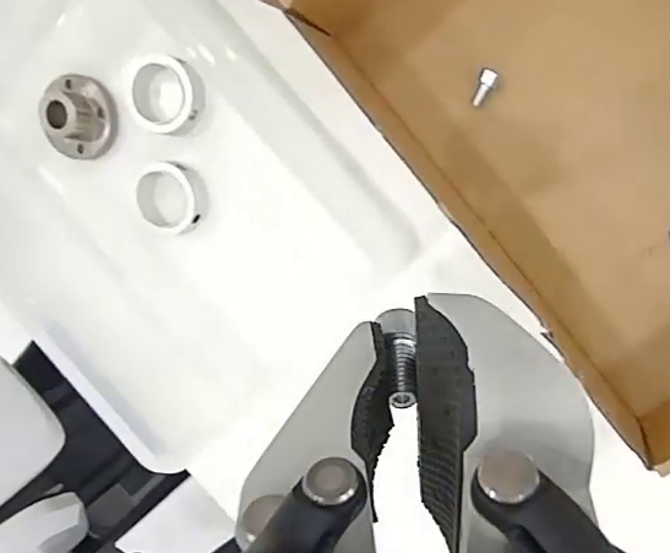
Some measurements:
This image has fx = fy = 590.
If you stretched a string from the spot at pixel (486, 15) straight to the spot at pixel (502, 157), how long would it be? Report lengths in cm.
8.0
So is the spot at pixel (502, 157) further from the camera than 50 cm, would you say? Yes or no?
no
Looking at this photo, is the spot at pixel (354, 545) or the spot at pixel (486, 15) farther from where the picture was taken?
spot at pixel (486, 15)
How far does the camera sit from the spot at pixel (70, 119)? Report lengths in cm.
43.2
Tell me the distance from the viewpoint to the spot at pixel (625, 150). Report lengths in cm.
32.0
